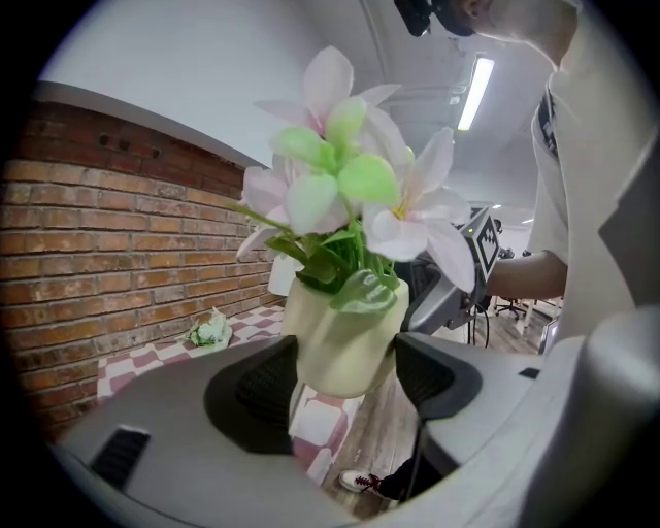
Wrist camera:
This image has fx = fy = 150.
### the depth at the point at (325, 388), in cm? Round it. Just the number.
7

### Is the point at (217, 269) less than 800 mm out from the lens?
Yes

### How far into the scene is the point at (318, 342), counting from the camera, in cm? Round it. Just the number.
8

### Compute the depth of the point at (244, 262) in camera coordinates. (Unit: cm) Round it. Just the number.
65

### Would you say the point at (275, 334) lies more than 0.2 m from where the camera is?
Yes

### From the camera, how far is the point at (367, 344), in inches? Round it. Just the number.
3

